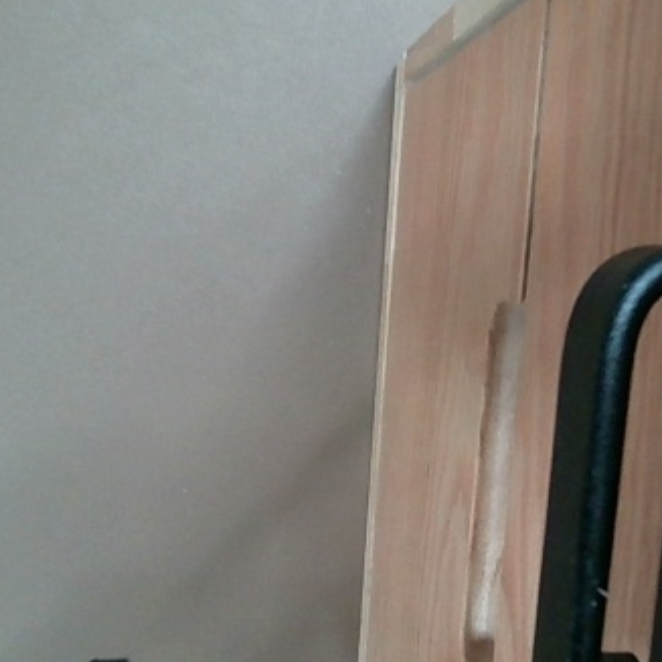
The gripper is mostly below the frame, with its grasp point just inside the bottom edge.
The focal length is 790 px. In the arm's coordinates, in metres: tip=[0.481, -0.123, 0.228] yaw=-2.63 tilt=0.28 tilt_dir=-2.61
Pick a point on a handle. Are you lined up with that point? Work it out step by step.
Handle: at (594, 553)
Going straight down, the gripper lands at: (263, 430)
Offset right in the image ≈ 0.029 m
Offset up in the image ≈ 0.031 m (measured parallel to the ground, though from here the point appears below the landing spot)
Image right, in the arm's axes = (cos(yaw), sin(yaw)) = (cos(-2.63), sin(-2.63)) = (-0.872, -0.490)
Image up, in the arm's axes = (-sin(yaw), cos(yaw)) = (0.490, -0.872)
Move = offset right · image right + offset up · image up = 0.029 · (-0.872, -0.490) + 0.031 · (0.490, -0.872) = (-0.010, -0.041) m
New position = tip + move = (0.481, -0.123) + (-0.010, -0.041) = (0.471, -0.164) m
Distance to move = √((-0.010)² + (-0.041)²) = 0.042 m
Lined up (within 0.02 m)? 0.042 ≥ 0.02, so no
